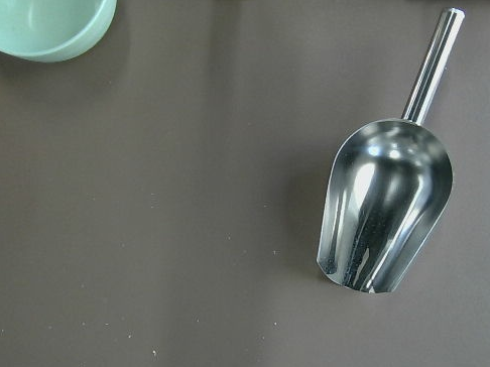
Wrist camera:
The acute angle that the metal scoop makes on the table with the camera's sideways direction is 75°.
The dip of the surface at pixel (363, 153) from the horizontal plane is 31°.
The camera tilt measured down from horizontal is 77°.
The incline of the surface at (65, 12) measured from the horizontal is 2°.
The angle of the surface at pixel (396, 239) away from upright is 85°.
